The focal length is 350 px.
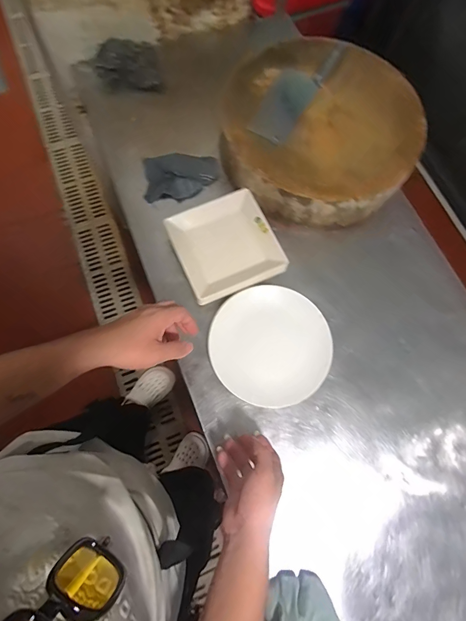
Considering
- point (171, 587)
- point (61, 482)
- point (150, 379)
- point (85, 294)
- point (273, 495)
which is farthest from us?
point (85, 294)

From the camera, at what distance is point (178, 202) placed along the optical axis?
76.3 cm

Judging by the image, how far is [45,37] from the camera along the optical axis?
0.82 metres

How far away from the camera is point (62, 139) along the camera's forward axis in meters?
1.87

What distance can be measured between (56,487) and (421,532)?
585 mm

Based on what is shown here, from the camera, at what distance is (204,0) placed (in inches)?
34.46

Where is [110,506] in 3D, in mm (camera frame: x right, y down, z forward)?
(-117, 188, 332)

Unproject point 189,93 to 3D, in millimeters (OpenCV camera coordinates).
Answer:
(-107, -535, 854)

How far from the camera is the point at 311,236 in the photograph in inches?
30.31

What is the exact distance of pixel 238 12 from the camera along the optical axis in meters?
0.94

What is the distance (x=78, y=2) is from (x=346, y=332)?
93.2 centimetres

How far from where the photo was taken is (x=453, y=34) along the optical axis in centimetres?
146.2

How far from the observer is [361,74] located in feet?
2.42

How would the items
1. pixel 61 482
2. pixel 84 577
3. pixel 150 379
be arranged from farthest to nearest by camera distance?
1. pixel 150 379
2. pixel 61 482
3. pixel 84 577

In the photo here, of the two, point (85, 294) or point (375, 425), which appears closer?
point (375, 425)

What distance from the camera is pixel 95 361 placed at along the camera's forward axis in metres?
0.40

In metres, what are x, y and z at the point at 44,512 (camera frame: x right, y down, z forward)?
(-0.141, 0.152, 0.261)

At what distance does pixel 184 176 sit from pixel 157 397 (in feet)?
3.04

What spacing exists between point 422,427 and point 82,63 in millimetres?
1149

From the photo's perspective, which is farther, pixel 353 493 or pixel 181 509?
pixel 181 509

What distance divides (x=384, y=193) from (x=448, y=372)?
1.202ft

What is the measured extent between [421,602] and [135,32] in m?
1.32

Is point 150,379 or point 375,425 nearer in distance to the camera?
point 375,425
